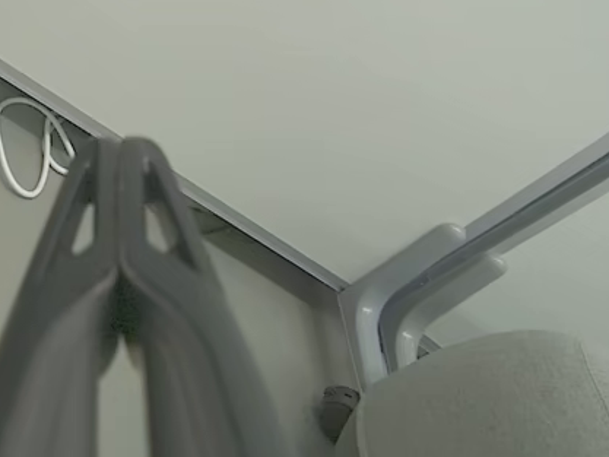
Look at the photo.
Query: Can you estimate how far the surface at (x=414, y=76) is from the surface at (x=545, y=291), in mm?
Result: 393 mm.
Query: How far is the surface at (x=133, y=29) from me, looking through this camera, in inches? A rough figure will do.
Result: 28 in.
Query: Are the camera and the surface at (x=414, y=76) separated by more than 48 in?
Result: No.
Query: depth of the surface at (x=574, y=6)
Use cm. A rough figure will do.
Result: 74 cm.
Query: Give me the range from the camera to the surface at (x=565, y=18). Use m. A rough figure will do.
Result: 0.75 m.
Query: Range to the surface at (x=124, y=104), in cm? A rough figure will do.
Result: 77 cm.
